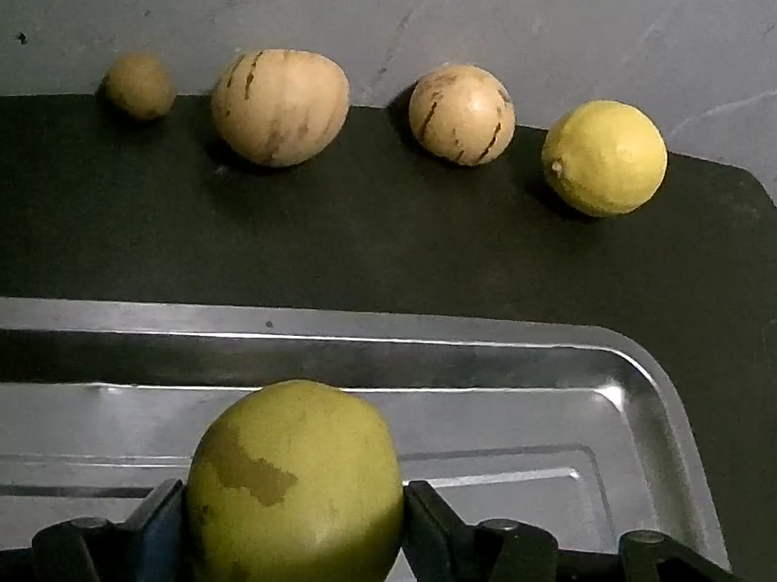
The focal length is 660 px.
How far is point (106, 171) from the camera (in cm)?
24.9
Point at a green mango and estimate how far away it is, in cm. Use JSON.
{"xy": [293, 525], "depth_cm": 12.4}
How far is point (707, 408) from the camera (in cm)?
27.4
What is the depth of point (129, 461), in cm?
19.0
